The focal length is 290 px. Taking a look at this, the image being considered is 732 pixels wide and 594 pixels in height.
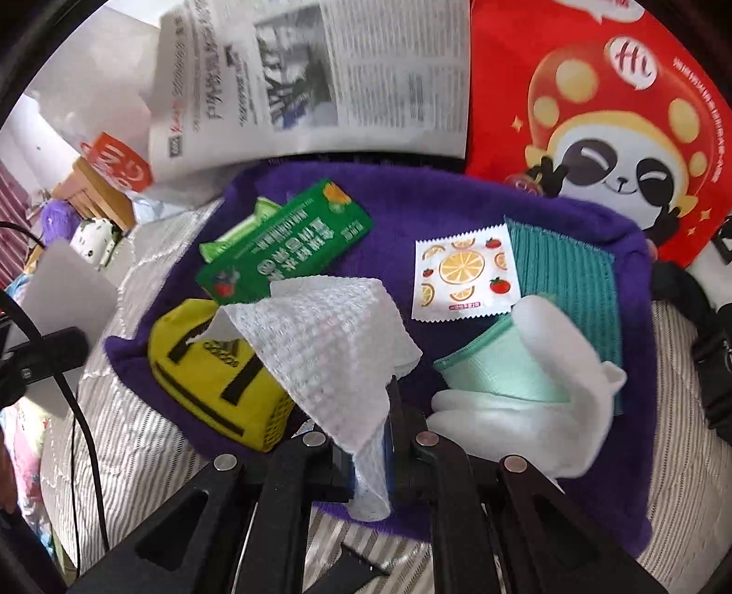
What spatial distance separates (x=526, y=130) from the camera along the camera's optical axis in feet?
0.457

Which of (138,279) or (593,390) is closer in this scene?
(593,390)

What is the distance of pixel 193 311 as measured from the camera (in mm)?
162

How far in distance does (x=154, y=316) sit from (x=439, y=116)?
24.6cm

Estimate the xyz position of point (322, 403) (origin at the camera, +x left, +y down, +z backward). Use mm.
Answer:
(12, 30, -77)

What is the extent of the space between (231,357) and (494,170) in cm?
21.2

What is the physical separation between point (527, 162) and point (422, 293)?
11.9cm

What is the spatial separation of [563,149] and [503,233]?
7.6 cm

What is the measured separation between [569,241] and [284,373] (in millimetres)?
193

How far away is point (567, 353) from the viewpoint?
3.05 inches

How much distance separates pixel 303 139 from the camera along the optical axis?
8.02 inches

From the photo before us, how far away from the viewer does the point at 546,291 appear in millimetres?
143

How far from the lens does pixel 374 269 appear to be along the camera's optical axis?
0.189 m

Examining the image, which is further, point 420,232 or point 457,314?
point 420,232

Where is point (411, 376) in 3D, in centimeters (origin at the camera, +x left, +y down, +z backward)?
(-2.5, 4.3, -14.9)

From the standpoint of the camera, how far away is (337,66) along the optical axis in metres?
0.150

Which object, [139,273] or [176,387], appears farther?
[139,273]

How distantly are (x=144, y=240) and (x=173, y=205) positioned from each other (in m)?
0.069

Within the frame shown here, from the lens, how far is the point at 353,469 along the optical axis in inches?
2.68

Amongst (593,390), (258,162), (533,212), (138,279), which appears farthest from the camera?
(138,279)

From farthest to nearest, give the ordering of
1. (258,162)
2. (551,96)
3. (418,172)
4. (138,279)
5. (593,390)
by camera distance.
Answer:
(138,279) → (258,162) → (418,172) → (551,96) → (593,390)

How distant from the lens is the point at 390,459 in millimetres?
68

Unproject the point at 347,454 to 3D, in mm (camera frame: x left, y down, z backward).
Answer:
(5, 44, -71)
